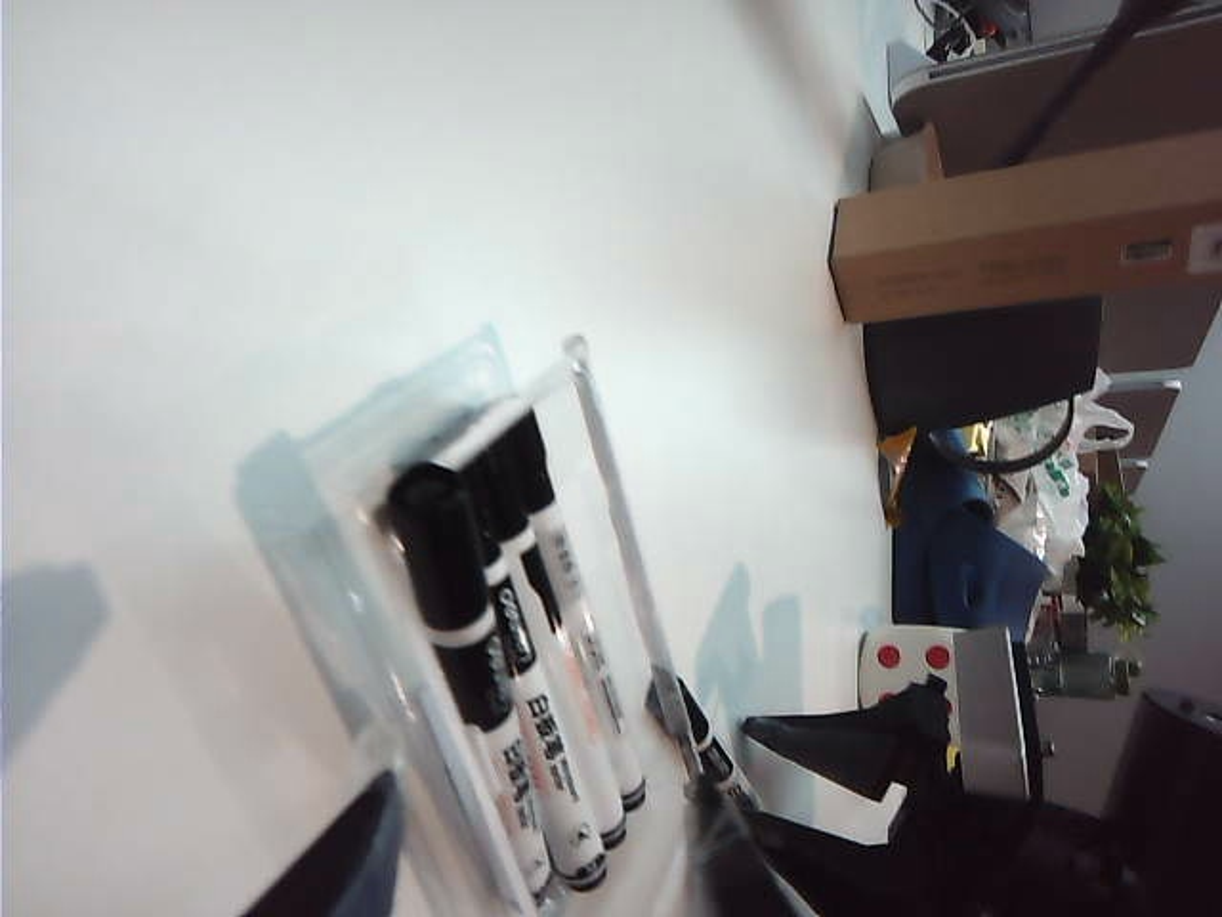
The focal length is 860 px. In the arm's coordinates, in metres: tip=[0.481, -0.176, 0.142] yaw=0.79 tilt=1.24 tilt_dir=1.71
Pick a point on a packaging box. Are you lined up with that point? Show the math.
Packaging box: pixel (346, 575)
Where the gripper would land if it went straight down: (34, 780)
Error right in the picture ≈ 0.057 m
Error up in the picture ≈ 0.045 m
Picture right, in the arm's axes = (cos(yaw), sin(yaw)) = (cos(0.79), sin(0.79)) = (0.704, 0.710)
Picture up, in the arm's axes = (-sin(yaw), cos(yaw)) = (-0.710, 0.704)
Move = error right × picture right + error up × picture up = 0.057 × (0.704, 0.710) + 0.045 × (-0.710, 0.704) = (0.008, 0.072) m
New position = tip + move = (0.481, -0.176) + (0.008, 0.072) = (0.489, -0.104) m
Length of the move = √(0.008² + 0.072²) = 0.072 m
Lined up (within 0.02 m)? 0.072 ≥ 0.02, so no
